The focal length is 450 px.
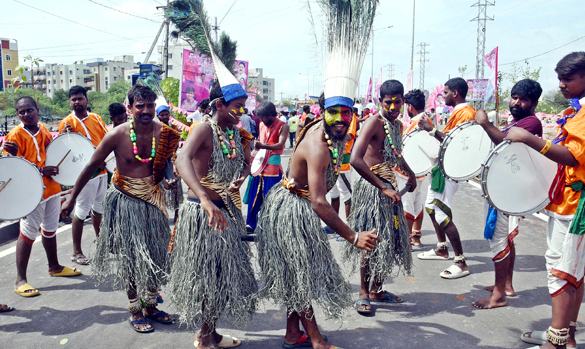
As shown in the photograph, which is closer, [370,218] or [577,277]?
[577,277]

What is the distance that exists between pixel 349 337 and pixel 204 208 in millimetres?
1618

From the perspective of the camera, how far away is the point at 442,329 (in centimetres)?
371

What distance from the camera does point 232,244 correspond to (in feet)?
10.1

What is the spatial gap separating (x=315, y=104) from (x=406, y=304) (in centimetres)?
479

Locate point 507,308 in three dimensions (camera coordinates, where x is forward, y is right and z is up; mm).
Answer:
(4137, 1918, -1201)

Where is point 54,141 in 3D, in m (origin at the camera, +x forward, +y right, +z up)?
(4.79, -2.57, 0.36)

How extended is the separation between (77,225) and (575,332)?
5022 mm

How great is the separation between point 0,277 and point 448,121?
207 inches

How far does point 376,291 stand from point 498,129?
1.80m

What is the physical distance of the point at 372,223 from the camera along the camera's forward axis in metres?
4.02

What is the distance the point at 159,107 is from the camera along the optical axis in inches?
288

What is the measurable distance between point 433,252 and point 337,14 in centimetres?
345

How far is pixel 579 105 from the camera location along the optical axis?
316 centimetres

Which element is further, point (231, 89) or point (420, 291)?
point (420, 291)

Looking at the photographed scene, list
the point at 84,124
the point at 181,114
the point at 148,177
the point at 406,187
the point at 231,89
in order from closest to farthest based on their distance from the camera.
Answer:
the point at 231,89 → the point at 148,177 → the point at 406,187 → the point at 84,124 → the point at 181,114

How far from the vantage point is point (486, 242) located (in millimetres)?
6260

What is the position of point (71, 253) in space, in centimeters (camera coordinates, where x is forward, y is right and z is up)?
(575, -287, -102)

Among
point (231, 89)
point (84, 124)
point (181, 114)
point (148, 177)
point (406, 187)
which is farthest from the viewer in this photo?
point (181, 114)

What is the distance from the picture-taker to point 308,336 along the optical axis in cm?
332

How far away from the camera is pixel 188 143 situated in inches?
118

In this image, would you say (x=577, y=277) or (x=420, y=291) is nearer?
(x=577, y=277)

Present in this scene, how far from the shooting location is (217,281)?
3057 mm
